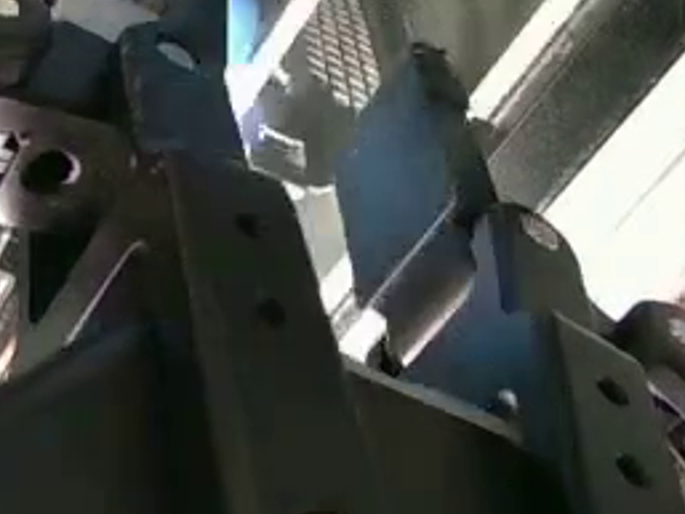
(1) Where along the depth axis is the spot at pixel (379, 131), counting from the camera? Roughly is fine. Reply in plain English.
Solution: 0.15 m from the camera.
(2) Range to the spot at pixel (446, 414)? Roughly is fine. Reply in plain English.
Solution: It's about 0.09 m away.
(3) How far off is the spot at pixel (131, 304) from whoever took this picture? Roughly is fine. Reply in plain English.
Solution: Roughly 0.09 m from the viewpoint.
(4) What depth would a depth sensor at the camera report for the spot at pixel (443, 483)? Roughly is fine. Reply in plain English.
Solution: Looks like 0.09 m.
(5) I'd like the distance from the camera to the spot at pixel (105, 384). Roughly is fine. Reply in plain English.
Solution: The spot at pixel (105, 384) sits about 0.08 m away.
